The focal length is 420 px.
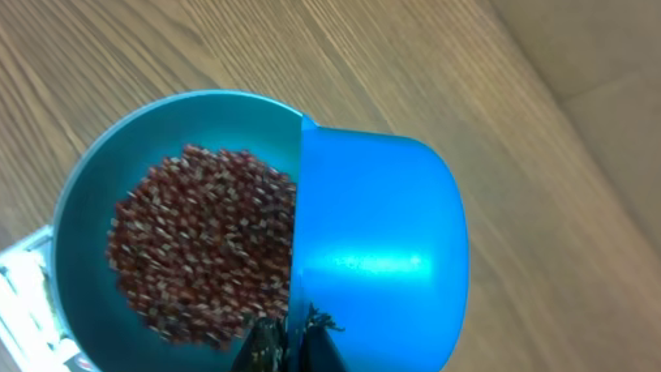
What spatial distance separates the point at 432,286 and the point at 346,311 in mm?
23

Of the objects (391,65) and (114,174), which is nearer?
(114,174)

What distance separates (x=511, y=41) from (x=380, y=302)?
384 mm

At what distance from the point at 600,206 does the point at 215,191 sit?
35.8cm

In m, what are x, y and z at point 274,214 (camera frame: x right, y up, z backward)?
(-0.037, -0.019, -0.272)

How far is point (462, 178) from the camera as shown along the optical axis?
0.376m

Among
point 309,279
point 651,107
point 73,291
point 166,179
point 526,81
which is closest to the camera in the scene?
point 309,279

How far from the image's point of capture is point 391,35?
0.376 meters

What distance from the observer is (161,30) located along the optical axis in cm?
32.1

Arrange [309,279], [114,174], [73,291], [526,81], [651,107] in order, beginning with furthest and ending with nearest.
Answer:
1. [526,81]
2. [651,107]
3. [114,174]
4. [73,291]
5. [309,279]

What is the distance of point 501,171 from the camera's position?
38.8 cm

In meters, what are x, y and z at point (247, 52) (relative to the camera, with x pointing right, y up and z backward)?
(-0.068, 0.108, -0.338)

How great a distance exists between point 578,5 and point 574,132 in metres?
0.117

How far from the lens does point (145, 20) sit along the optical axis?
0.319 metres

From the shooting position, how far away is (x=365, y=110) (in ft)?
1.180

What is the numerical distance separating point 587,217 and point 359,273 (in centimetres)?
38.3

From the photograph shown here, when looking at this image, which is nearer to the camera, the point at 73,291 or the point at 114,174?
the point at 73,291

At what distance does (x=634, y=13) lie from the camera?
327 mm

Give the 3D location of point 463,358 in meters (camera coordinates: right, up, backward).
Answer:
(0.109, -0.142, -0.354)

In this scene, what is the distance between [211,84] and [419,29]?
192 mm

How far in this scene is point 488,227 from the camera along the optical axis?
377mm

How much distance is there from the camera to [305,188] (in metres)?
0.106

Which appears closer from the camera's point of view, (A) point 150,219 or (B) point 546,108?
(A) point 150,219
